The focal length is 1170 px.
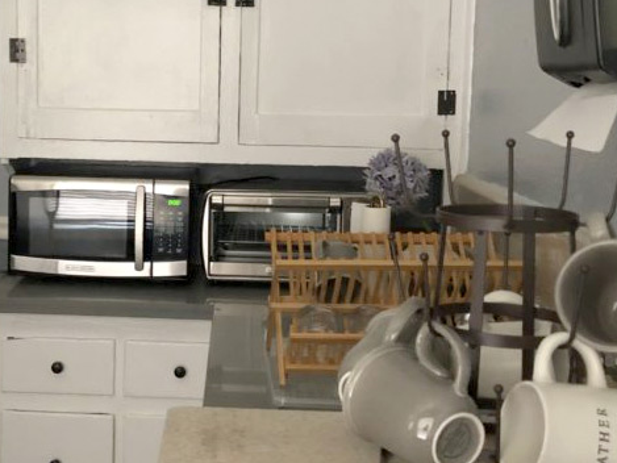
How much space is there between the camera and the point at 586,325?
1139mm

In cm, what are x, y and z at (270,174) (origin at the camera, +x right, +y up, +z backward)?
(-10, 15, -312)

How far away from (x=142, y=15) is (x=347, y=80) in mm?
512

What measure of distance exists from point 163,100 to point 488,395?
5.38 feet

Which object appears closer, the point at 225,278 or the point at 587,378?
the point at 587,378

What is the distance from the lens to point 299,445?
4.38ft

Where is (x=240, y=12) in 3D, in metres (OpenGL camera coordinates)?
(-0.16, 0.52, -2.77)

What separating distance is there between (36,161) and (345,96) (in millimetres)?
866

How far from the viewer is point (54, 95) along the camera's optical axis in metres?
2.78

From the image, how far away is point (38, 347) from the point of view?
2.66 metres

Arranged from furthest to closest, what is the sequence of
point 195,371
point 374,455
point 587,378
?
point 195,371 > point 374,455 > point 587,378

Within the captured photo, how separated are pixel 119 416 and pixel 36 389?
20 centimetres

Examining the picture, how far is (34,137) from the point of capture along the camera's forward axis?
280 cm

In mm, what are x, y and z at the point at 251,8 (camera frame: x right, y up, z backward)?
(-132, 526, -2764)

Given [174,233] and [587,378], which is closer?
[587,378]

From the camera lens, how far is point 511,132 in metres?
2.27

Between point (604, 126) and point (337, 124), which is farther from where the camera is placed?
point (337, 124)

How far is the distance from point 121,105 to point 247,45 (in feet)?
1.10

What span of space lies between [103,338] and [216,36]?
0.76 metres

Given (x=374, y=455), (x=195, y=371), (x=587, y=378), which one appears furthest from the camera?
(x=195, y=371)

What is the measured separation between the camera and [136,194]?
2.76 metres

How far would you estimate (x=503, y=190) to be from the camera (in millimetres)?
2266

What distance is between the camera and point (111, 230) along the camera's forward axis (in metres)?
2.78
